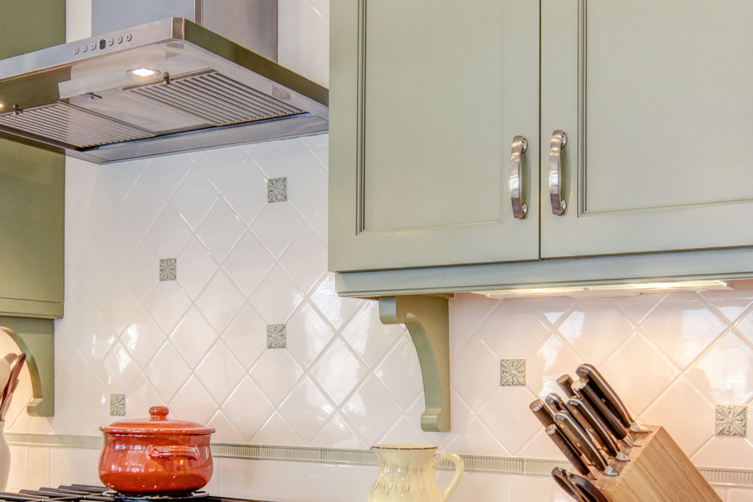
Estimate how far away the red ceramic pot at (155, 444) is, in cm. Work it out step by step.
Edges: (98, 461), (213, 461)
Actual span across the line of sight ≈ 23.9 cm
Span in the image = 213 − 98 = 115 px
Focal length ≈ 970 px
Depth = focal length × actual span ÷ span in the image = 970 × 23.9 ÷ 115 = 201.6 cm
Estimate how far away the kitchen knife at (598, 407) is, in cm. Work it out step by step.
Edges: (560, 377), (629, 443)
Actual span across the line of sight ≈ 15.4 cm
Span in the image = √((629 − 560)² + (443 − 377)²) = 95 px
Depth = focal length × actual span ÷ span in the image = 970 × 15.4 ÷ 95 = 157.2 cm
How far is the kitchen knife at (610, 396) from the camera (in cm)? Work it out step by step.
Edges: (580, 365), (637, 428)
Actual span across the line of sight ≈ 13.9 cm
Span in the image = √((637 − 580)² + (428 − 365)²) = 85 px
Depth = focal length × actual span ÷ span in the image = 970 × 13.9 ÷ 85 = 158.6 cm
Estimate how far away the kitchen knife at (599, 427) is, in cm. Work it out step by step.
Edges: (567, 402), (630, 444)
Actual span across the line of sight ≈ 12.2 cm
Span in the image = √((630 − 567)² + (444 − 402)²) = 76 px
Depth = focal length × actual span ÷ span in the image = 970 × 12.2 ÷ 76 = 155.7 cm
